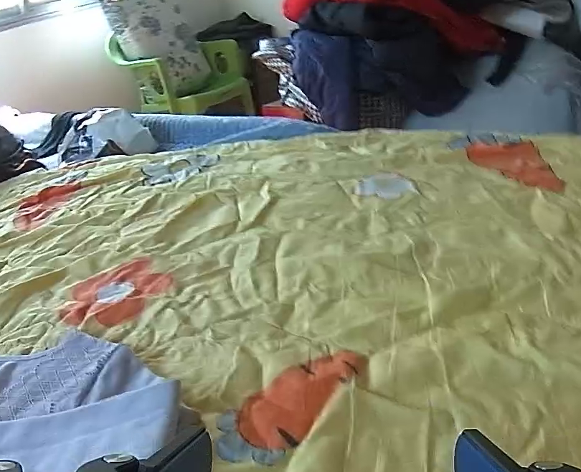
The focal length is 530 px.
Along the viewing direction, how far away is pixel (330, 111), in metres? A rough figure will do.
1.5 metres.

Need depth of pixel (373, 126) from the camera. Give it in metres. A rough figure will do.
1.5 metres.

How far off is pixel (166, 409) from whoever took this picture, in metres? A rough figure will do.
0.3 metres.

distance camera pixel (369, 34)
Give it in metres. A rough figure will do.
1.4 metres.

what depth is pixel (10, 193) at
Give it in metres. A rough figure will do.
0.8 metres.

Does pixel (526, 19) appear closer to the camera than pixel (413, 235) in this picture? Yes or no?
No.

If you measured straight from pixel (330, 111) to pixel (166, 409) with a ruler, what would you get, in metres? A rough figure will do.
1.3 metres.

